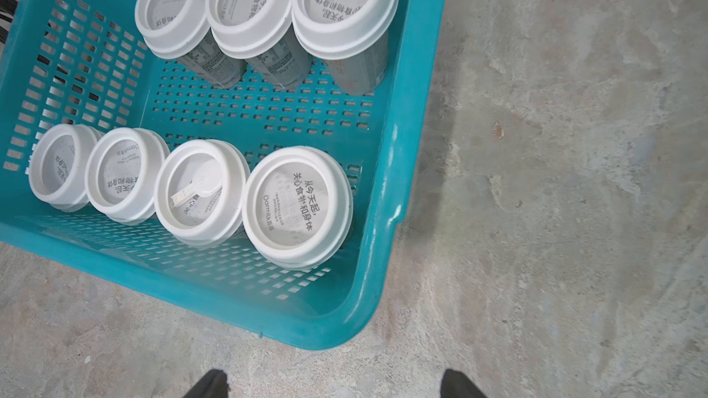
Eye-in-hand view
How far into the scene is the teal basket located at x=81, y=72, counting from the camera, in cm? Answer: I'd say 29.4 cm.
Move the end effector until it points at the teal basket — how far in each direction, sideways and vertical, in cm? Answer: It needs 25.7 cm to the left and 7.6 cm up.
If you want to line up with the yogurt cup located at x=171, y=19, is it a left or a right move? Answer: Pretty sure it's left.
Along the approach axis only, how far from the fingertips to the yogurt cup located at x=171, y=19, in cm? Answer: About 22.1 cm.
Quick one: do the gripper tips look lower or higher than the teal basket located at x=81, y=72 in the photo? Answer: In the photo, the gripper tips appear lower than the teal basket located at x=81, y=72.
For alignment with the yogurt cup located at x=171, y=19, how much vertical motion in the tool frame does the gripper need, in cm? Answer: Nudge it 11.5 cm up.
